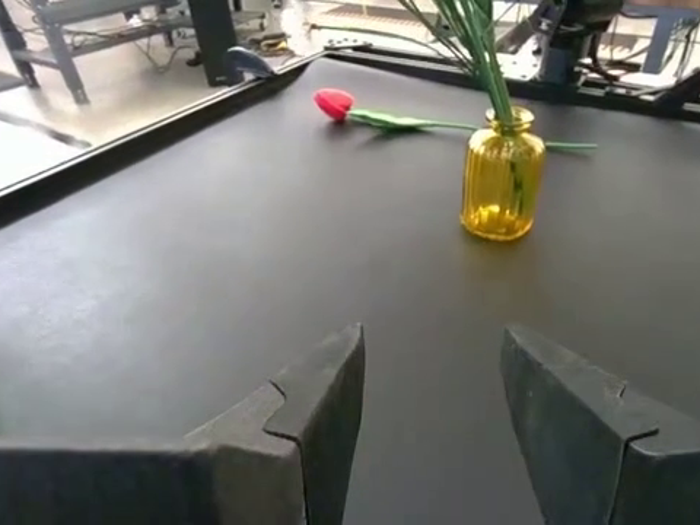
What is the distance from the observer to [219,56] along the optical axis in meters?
3.439

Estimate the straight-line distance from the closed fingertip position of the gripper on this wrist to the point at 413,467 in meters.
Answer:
0.157

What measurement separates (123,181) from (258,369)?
313mm

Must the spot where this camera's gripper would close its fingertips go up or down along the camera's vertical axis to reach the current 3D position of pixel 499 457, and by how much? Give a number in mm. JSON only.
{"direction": "down", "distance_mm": 82}

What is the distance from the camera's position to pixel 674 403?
0.251 metres

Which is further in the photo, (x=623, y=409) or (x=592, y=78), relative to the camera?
(x=592, y=78)

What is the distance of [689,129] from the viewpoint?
51.7 cm

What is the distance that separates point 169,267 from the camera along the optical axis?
38.8cm

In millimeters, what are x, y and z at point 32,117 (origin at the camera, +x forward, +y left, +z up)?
(3247, 2040, 938)

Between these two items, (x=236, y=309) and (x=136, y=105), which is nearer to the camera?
(x=236, y=309)

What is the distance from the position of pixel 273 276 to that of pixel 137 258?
11.8 cm

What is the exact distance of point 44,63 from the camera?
351.8 centimetres

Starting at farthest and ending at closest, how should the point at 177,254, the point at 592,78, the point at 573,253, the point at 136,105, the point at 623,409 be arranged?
the point at 136,105, the point at 592,78, the point at 177,254, the point at 573,253, the point at 623,409

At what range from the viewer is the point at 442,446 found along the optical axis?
24.6cm

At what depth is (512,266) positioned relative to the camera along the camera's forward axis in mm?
356

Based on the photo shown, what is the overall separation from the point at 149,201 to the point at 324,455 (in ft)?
1.495

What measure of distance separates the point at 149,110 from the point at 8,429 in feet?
10.935

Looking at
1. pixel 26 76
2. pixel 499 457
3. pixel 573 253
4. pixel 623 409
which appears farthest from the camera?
pixel 26 76

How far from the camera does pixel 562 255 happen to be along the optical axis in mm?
361

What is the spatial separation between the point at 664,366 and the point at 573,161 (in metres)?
0.271

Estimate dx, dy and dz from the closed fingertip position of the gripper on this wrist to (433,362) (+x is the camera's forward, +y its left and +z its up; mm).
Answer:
(183, -32, -42)

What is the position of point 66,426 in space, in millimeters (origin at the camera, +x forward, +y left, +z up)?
(278, 158, -92)

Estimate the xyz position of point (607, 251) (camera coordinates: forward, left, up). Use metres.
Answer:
(0.361, -0.207, 0.009)

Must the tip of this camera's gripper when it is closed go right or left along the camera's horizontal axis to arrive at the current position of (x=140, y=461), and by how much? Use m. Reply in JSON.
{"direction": "left", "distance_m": 0.036}

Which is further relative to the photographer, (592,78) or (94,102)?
(94,102)

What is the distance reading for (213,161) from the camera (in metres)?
0.533

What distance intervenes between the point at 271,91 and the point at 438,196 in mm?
368
